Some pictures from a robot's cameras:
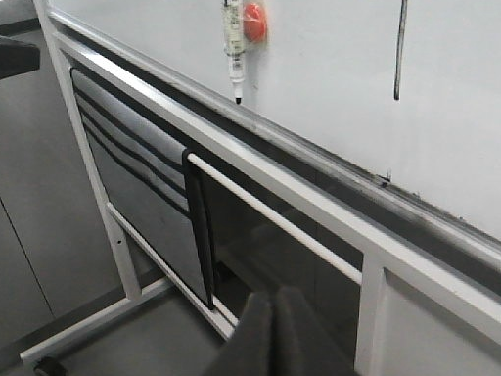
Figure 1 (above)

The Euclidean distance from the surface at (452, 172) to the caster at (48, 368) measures 121.6 cm.
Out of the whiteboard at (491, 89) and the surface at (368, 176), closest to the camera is the whiteboard at (491, 89).
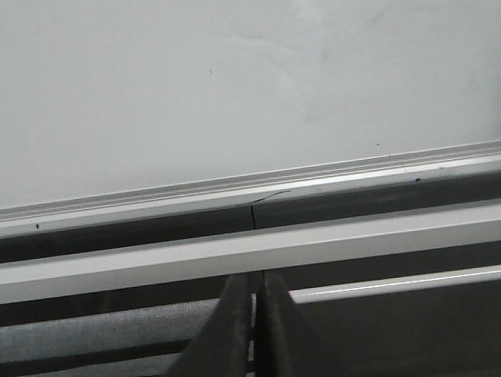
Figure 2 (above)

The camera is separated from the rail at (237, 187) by 24.7 cm.
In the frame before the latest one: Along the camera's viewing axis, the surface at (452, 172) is 28.2 cm out.
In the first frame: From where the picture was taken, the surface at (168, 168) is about 66.4 cm away.
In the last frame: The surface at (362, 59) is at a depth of 20.5 cm.
